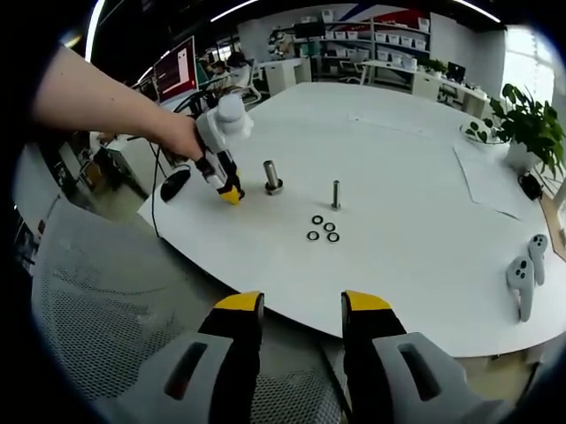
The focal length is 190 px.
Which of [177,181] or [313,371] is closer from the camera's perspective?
[313,371]

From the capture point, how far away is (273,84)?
300.2 centimetres

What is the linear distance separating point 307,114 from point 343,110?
0.453ft

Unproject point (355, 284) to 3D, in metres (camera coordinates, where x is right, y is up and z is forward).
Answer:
(0.084, -0.100, 0.231)

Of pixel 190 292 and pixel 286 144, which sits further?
pixel 286 144

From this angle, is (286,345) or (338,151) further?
(338,151)

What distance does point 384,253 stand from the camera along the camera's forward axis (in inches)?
9.94

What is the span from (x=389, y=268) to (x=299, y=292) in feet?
0.439

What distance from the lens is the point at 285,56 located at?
11.259 ft

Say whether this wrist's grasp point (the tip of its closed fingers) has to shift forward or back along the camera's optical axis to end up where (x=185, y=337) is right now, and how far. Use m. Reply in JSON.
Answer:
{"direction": "back", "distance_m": 0.073}

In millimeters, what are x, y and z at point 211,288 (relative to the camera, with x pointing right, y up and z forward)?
(-131, -122, 258)

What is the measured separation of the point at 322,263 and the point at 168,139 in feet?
0.958

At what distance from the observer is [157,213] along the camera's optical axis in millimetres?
395

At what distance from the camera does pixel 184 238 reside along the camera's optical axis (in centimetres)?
32.8

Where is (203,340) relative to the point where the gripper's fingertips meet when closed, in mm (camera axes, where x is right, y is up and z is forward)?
(-48, 3, -72)

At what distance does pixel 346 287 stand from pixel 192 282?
24.7cm

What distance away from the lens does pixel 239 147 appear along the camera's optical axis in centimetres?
52.2

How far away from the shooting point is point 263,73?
2.962 metres

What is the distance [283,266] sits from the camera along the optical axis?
0.876ft

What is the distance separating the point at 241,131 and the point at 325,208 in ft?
0.619

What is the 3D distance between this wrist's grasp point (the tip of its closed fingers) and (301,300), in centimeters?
12.1

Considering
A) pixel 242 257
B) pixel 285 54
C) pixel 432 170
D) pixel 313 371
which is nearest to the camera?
pixel 313 371

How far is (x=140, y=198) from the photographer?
1.946m

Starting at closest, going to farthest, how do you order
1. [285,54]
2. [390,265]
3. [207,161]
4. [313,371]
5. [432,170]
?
1. [313,371]
2. [390,265]
3. [207,161]
4. [432,170]
5. [285,54]

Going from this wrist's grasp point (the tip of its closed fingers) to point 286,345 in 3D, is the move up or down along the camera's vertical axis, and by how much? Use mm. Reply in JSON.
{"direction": "down", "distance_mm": 115}

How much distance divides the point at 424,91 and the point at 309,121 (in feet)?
8.543

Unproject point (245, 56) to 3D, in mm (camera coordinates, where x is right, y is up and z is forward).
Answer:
(-641, 2020, 1745)
